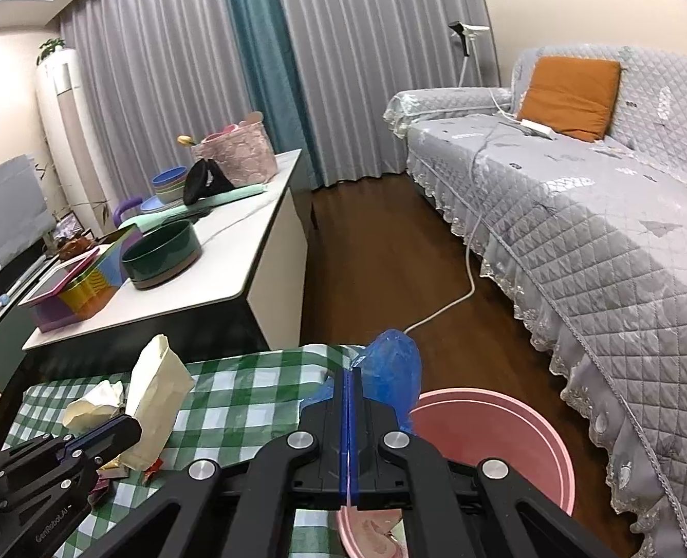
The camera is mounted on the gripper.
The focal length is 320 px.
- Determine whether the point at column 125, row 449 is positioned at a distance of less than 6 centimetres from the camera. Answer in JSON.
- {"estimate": false}
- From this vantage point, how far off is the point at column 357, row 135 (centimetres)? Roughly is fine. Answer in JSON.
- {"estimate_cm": 202}
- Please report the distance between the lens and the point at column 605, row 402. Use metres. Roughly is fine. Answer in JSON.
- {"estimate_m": 0.36}
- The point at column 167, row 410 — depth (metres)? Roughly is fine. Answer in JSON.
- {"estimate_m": 0.18}
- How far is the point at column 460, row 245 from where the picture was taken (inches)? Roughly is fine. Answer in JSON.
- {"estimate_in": 47}
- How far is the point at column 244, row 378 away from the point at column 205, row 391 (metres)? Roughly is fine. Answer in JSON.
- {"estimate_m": 0.06}
